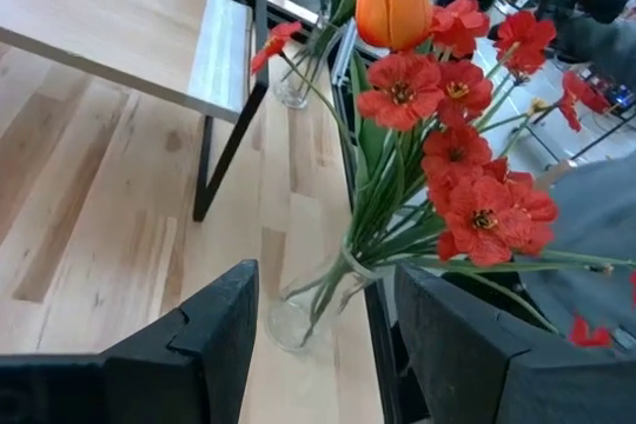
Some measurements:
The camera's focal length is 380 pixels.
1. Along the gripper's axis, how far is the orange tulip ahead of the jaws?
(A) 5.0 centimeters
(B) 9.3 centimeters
B
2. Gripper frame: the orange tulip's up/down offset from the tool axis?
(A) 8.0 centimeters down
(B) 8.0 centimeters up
B
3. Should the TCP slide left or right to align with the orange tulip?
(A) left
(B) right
B
